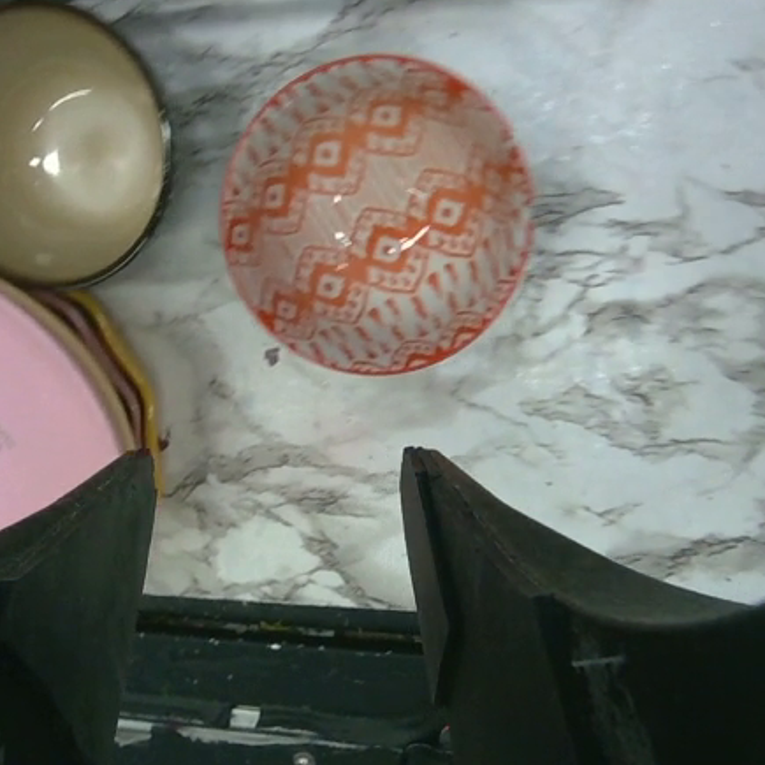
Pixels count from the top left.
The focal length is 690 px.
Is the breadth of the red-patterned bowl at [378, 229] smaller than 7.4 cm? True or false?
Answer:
false
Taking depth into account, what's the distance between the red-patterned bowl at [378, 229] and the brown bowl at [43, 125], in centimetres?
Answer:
about 16.1 cm
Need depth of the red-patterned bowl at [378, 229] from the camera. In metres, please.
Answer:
about 0.306 m
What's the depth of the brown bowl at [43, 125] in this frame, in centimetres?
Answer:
about 31.5 cm
